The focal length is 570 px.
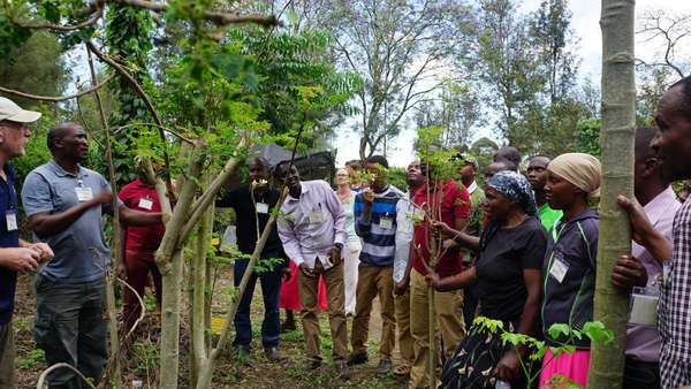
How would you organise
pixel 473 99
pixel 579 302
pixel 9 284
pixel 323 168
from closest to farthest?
pixel 579 302 < pixel 9 284 < pixel 323 168 < pixel 473 99

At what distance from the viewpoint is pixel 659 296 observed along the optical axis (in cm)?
184

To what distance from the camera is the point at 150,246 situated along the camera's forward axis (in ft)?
18.4

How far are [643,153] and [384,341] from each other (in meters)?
3.79

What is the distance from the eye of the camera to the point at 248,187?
19.0 feet

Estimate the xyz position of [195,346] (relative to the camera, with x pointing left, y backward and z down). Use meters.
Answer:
(0.68, -2.59, 0.69)

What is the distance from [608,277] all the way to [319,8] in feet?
68.5

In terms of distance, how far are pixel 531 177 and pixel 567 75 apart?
27.5m

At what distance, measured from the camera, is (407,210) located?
17.2 feet

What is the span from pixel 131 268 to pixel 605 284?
4774 mm

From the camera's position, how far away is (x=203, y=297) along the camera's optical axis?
285 centimetres

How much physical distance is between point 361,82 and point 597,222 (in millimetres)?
2713

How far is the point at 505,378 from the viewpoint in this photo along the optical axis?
2898 mm

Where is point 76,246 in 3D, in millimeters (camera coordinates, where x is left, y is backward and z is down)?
(1700, -3633, 331)

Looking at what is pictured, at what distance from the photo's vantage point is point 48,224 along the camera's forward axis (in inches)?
136

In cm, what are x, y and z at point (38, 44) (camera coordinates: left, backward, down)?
(758, -1420, -371)

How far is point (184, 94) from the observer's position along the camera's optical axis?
212cm

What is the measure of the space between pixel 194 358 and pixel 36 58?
44.8 ft

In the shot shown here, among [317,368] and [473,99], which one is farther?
[473,99]

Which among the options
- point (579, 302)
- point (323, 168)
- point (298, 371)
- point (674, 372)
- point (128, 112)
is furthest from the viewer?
point (323, 168)

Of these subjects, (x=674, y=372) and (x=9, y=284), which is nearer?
(x=674, y=372)

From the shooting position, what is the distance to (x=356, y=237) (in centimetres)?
772

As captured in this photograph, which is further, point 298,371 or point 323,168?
point 323,168
